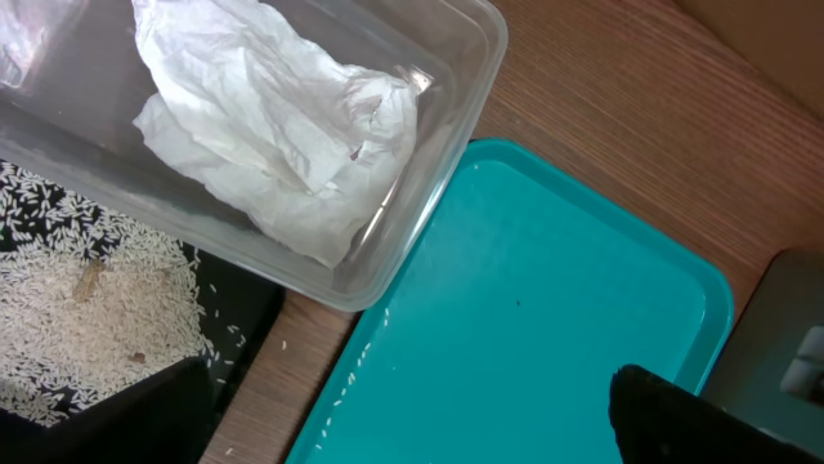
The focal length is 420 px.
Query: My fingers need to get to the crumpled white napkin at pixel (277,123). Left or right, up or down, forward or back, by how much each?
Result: Should be 8.1 centimeters to the left, 2.2 centimeters up and 18.2 centimeters forward.
